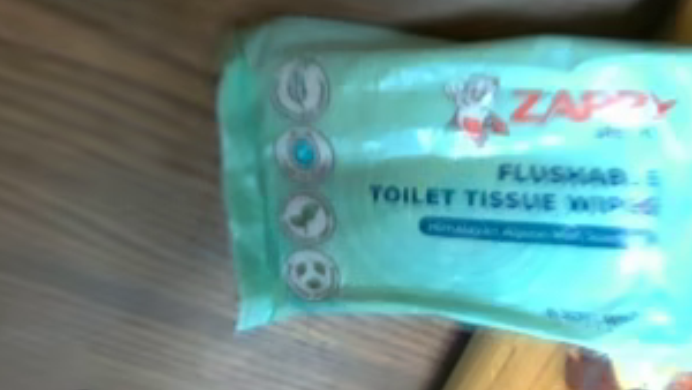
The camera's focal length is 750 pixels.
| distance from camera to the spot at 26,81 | 189 mm |
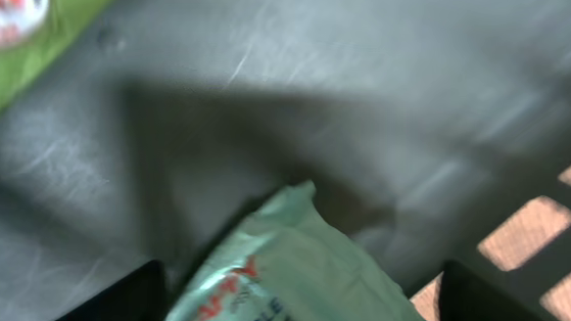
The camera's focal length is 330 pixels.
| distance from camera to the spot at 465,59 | 104 mm |
